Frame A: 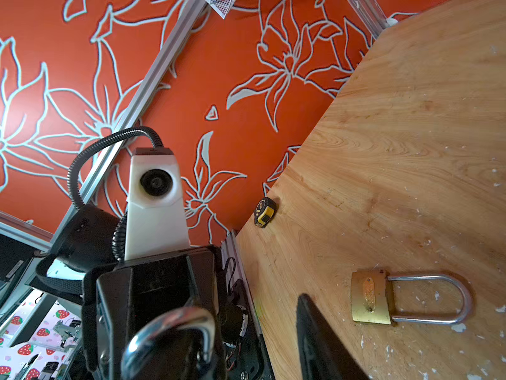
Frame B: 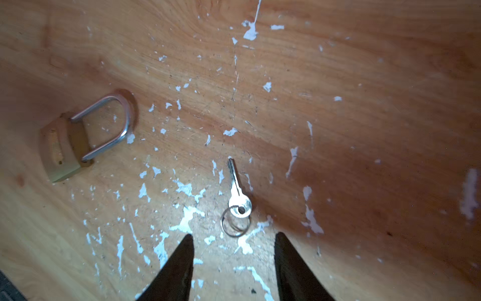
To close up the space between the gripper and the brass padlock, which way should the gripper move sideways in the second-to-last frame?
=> right
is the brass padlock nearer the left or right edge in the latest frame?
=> left
